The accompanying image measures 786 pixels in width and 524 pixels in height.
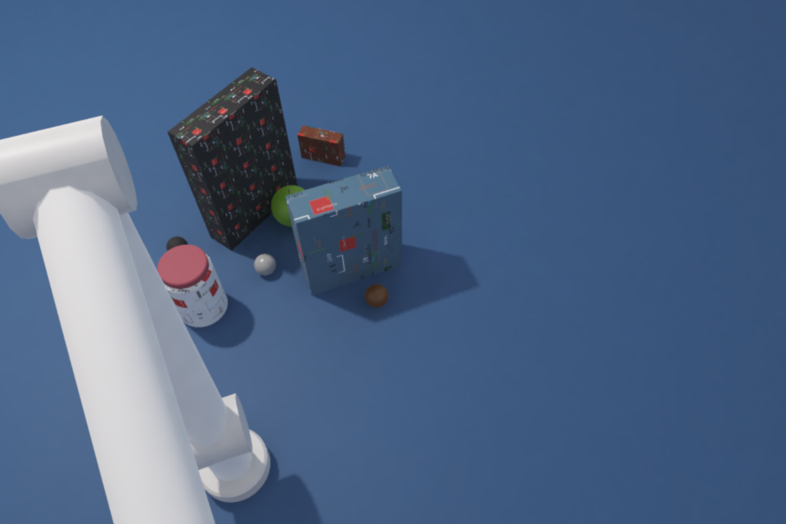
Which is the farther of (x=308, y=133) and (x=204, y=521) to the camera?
(x=308, y=133)

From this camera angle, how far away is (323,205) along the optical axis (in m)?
1.011

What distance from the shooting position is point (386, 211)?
3.459ft

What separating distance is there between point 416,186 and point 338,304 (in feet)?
1.054

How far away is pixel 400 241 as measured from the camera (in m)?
1.137

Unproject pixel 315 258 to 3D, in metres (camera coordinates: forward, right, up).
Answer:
(1.080, -0.132, 0.006)

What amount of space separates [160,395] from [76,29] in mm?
1515

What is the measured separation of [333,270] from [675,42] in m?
1.080

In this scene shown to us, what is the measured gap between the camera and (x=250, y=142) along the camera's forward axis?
1.111m

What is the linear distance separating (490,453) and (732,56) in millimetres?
1178

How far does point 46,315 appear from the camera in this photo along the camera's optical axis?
114.8cm

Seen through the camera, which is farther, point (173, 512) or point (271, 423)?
point (271, 423)

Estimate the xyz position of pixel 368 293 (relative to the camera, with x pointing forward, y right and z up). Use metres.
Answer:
(1.122, -0.043, -0.056)

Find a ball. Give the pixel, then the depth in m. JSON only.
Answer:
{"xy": [377, 295], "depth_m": 1.116}

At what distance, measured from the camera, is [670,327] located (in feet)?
3.669

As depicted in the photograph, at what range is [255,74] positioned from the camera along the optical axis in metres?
1.093

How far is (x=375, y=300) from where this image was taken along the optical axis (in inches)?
44.01

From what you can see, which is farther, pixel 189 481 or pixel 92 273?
pixel 92 273
